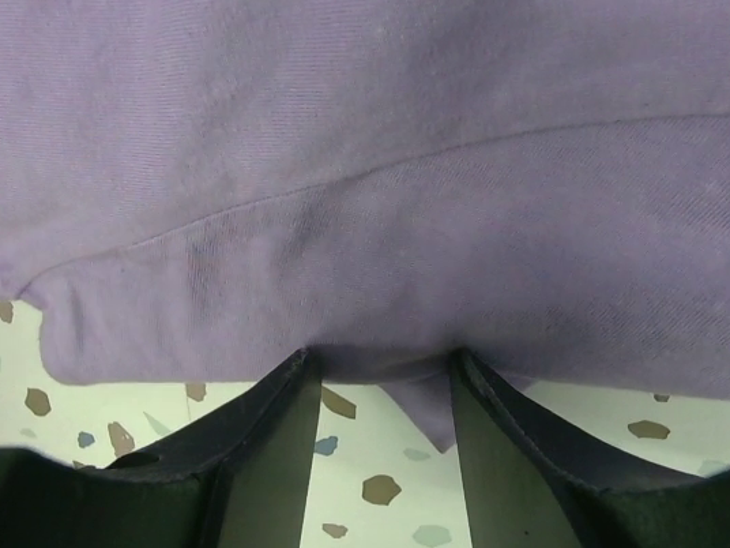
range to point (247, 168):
11.9 cm
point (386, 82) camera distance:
10.3 cm
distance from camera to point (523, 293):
12.3 cm
